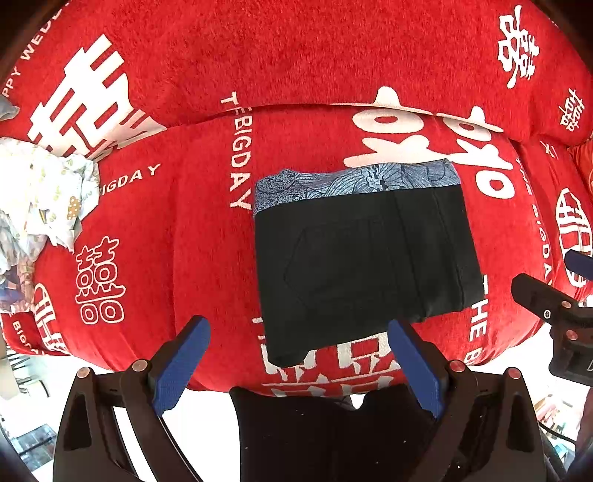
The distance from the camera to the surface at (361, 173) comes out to 24.4 centimetres.
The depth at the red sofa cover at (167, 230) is 36.0 centimetres.
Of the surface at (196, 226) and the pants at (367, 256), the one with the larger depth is the surface at (196, 226).
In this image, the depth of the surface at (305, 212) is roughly 24.2 centimetres.
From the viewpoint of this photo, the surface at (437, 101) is 28.0 centimetres away.
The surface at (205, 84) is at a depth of 27.8 centimetres.
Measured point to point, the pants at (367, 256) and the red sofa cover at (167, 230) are 33.4 centimetres apart.
